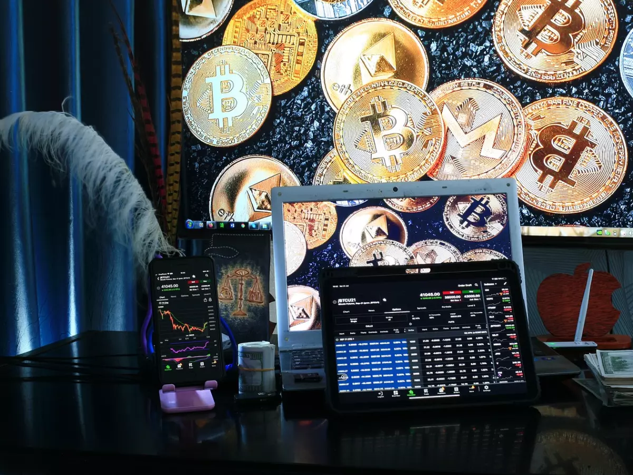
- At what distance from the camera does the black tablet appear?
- The depth is 1051mm.
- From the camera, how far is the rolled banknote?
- Maybe 1088mm.
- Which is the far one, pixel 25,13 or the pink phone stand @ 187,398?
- Farther: pixel 25,13
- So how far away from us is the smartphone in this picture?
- 1110mm from the camera.
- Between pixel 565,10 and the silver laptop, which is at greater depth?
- Pixel 565,10 is the more distant one.
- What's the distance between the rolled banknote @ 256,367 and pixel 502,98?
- Roughly 666mm in a straight line.
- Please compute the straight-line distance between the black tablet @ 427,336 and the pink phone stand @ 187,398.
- They're about 301mm apart.
